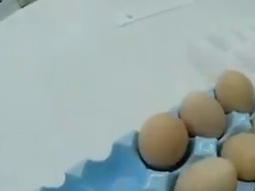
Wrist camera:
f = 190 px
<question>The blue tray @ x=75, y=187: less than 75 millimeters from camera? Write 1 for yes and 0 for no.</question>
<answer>0</answer>
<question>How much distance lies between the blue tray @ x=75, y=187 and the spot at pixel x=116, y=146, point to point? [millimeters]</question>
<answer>50</answer>
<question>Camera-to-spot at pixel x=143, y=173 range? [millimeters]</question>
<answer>139</answer>
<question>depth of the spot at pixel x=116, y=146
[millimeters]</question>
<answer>158</answer>
